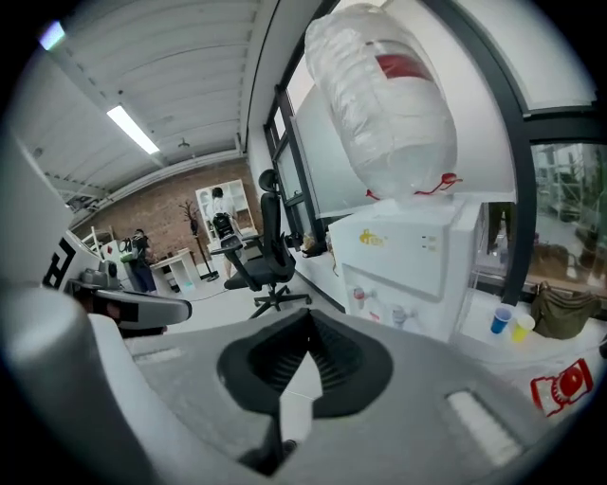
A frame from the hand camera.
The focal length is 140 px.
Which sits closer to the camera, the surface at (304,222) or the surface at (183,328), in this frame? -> the surface at (183,328)
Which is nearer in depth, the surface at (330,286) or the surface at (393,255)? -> the surface at (393,255)
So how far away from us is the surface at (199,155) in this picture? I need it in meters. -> 2.49 meters
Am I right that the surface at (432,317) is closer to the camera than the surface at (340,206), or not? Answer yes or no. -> yes
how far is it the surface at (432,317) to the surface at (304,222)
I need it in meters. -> 2.18 meters
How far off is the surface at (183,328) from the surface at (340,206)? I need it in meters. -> 2.24 meters
